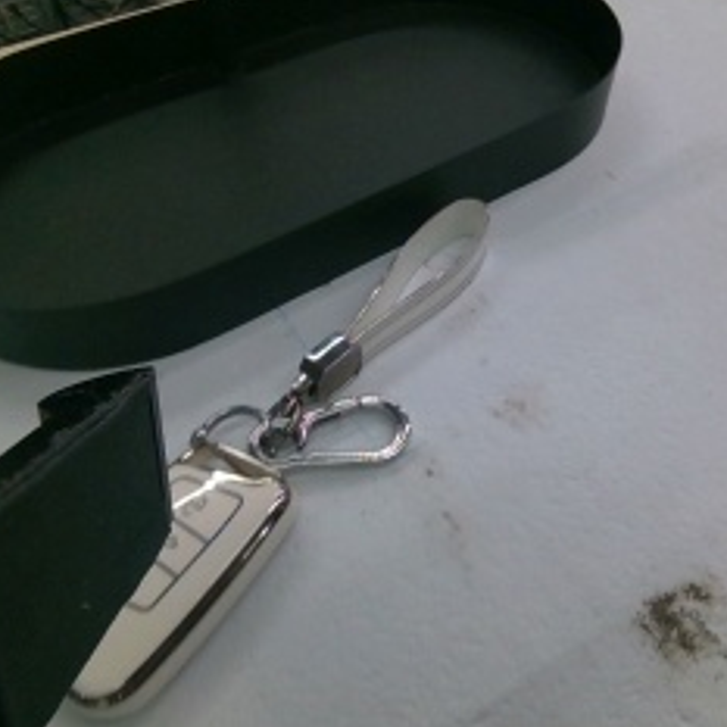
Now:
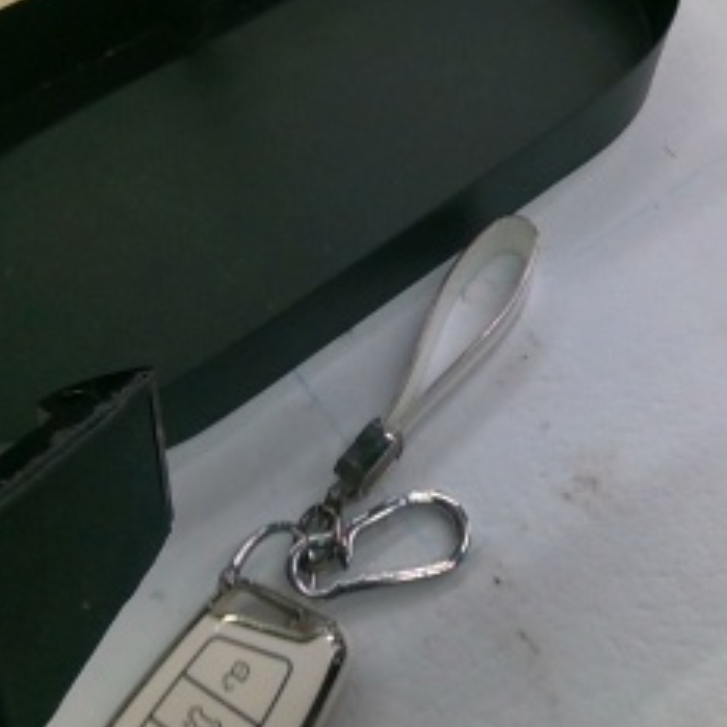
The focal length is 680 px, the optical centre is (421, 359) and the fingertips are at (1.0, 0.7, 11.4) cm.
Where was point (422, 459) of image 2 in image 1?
[377, 378]
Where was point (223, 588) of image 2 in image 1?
[194, 444]
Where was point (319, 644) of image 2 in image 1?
[268, 489]
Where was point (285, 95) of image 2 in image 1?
[298, 114]
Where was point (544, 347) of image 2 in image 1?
[490, 305]
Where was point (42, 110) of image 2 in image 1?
[97, 115]
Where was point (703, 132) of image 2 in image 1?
[640, 163]
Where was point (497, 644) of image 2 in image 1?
[424, 521]
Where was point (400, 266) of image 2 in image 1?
[372, 238]
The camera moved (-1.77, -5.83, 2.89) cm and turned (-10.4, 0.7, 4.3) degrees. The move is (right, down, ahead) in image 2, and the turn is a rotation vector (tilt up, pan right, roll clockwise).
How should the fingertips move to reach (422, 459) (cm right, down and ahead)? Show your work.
In image 1: (377, 378)
Lens distortion: small
Corrected for the turn = (377, 378) rotated by (10.4, -0.7, -4.3) degrees = (365, 257)
Disparity in y = 257 − 459 = -202 px
Pixels from centre = 257 − 359 = -102 px
Depth = (focal length × move down − pixels from centre × move ahead) / disparity = (680 × (-5.83) − (-102) × 2.89) / (-202) = (-3964.4 − (-294.78)) / (-202) = -3669.62 / (-202) = 18.2 cm
Right of the camera = (x − centre x) × depth / focal length = (422 − 421) × 18.2 / 680 = 0.0 cm
Down from the camera = (y − centre y) × depth / focal length = (459 − 359) × 18.2 / 680 = 2.7 cm
From the fingertips = (right, down, depth) − fingertips = (0.0, 2.7, 18.2) − (1.0, 0.7, 11.4) = (-1.0, 2.0, 6.8) cm
If I closed now, would that point be between the fingertips? no
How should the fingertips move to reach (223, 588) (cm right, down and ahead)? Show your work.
In image 1: (194, 444)
Lens distortion: small
Corrected for the turn = (194, 444) rotated by (10.4, -0.7, -4.3) degrees = (189, 337)
Disparity in y = 337 − 588 = -251 px
Pixels from centre = 337 − 359 = -22 px
Depth = (focal length × move down − pixels from centre × move ahead) / disparity = (680 × (-5.83) − (-22) × 2.89) / (-251) = (-3964.4 − (-63.58)) / (-251) = -3900.82 / (-251) = 15.5 cm
Right of the camera = (x − centre x) × depth / focal length = (223 − 421) × 15.5 / 680 = -4.5 cm
Down from the camera = (y − centre y) × depth / focal length = (588 − 359) × 15.5 / 680 = 5.2 cm
From the fingertips = (right, down, depth) − fingertips = (-4.5, 5.2, 15.5) − (1.0, 0.7, 11.4) = (-5.5, 4.5, 4.1) cm
If I closed now, would that point be between the fingertips? no
